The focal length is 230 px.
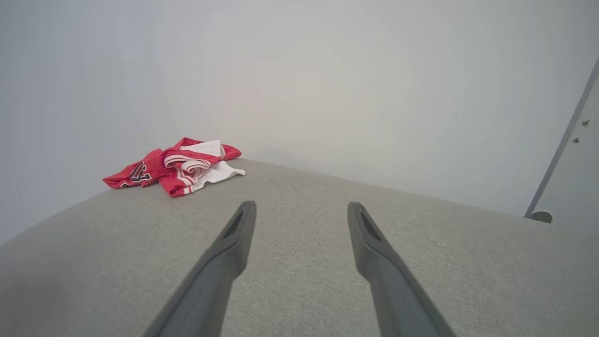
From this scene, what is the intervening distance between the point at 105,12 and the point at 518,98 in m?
1.362

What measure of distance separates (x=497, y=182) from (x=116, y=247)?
0.752 meters

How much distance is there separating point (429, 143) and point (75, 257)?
711 mm

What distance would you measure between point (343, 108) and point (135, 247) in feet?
1.808

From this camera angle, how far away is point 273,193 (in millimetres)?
421

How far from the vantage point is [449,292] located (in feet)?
0.746

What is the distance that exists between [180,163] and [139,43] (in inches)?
30.52

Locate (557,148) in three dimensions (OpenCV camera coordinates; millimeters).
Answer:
(523, -76, 439)

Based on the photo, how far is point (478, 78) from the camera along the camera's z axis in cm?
45.8

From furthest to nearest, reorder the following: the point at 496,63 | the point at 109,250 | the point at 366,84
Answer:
the point at 366,84, the point at 496,63, the point at 109,250

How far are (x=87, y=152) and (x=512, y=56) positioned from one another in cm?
134.6

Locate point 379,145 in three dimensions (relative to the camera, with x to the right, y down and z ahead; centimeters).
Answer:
(21.6, -11.1, 61.8)

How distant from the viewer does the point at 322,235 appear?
1.015 ft

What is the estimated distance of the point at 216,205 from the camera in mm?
391

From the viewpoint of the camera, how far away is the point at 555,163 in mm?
481

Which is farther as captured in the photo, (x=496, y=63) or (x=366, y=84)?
(x=366, y=84)

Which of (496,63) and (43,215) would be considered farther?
(43,215)

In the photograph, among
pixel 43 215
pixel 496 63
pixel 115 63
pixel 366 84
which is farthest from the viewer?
pixel 115 63

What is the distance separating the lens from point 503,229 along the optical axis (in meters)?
0.316

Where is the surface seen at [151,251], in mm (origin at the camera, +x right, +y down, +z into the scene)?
(-201, 88, 308)

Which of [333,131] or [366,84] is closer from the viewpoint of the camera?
[366,84]

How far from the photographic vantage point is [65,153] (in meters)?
0.831

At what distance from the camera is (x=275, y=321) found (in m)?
0.216
